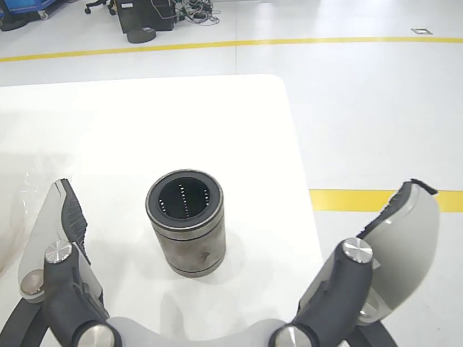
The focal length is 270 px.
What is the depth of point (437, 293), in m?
0.71
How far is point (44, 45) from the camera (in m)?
2.53
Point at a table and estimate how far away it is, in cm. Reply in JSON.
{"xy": [160, 121], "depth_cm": 35.9}
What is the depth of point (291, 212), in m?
0.24
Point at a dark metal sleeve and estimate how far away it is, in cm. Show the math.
Position in the image: (185, 223)
Edges: (151, 225), (224, 221)
Size in the image = sqrt((224 - 151)^2 + (225 - 221)^2) = 73 px
Real size ≈ 4.6 cm
Depth = focal length * real size / size in the image = 270 * 4.6 / 73 = 17.0 cm
